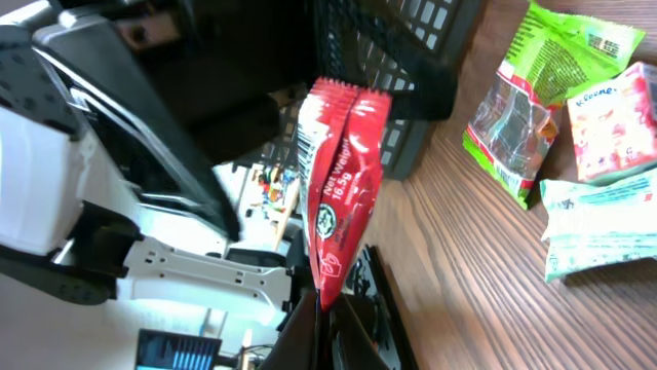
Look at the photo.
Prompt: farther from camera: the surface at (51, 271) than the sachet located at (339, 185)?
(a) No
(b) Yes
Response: (b)

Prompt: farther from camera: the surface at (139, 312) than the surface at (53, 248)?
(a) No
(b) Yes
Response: (b)

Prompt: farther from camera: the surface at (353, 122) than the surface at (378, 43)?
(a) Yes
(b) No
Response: (b)

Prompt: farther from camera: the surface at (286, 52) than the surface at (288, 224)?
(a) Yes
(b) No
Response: (b)

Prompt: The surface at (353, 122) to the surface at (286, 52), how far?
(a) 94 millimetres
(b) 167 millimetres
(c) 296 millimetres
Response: (a)

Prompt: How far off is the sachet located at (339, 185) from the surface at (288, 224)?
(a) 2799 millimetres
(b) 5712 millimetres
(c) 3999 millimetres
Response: (a)

